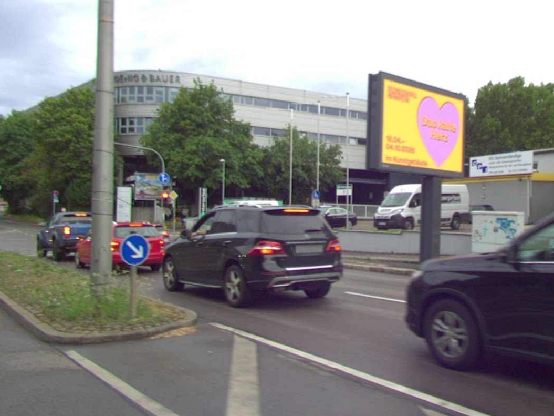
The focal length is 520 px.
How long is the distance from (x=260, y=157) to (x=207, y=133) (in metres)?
6.29

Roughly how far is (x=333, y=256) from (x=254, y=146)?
53485 millimetres

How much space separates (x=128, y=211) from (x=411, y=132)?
4836 centimetres

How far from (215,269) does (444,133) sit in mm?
11153

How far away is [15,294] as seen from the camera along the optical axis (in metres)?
10.3

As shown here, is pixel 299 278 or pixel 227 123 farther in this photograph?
pixel 227 123

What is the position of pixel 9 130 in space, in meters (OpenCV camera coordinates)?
(-35.70, -10.21, 78.12)

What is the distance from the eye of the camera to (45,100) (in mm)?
63024

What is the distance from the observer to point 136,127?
64.2 metres

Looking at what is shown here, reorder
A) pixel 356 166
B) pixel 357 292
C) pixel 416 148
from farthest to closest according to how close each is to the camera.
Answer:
1. pixel 356 166
2. pixel 416 148
3. pixel 357 292

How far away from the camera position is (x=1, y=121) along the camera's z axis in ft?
267

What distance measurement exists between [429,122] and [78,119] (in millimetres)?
51124

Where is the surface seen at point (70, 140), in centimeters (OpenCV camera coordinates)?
(-2116, -681, 5896)

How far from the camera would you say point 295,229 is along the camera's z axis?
887cm

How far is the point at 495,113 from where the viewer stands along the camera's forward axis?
6064cm

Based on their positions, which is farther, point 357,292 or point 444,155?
point 444,155

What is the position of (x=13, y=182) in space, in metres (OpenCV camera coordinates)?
(-34.34, -3.23, 76.11)

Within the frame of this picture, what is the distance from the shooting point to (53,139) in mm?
59746

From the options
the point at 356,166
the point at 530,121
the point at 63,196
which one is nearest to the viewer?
the point at 530,121

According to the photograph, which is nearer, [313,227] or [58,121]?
[313,227]

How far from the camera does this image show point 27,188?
7766 centimetres

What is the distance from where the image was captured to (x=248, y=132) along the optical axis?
204ft

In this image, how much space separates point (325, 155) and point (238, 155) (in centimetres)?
1073
